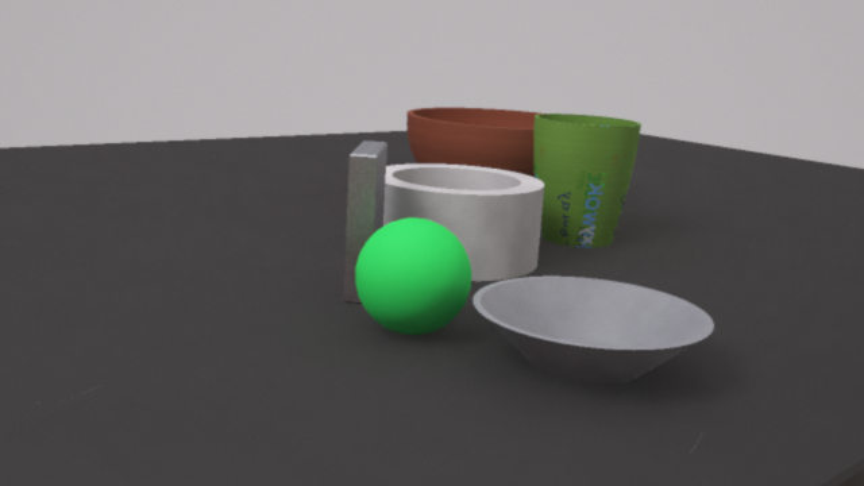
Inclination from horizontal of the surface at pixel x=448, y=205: 90 degrees
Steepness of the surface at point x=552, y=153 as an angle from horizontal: 85 degrees
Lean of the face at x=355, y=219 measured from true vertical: 0 degrees
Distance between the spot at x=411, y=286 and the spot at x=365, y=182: 3 inches
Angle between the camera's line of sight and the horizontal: 13 degrees
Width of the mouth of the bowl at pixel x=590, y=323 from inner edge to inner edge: 4 inches
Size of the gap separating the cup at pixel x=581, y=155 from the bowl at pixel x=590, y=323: 6 inches
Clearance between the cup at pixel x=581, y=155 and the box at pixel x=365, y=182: 6 inches
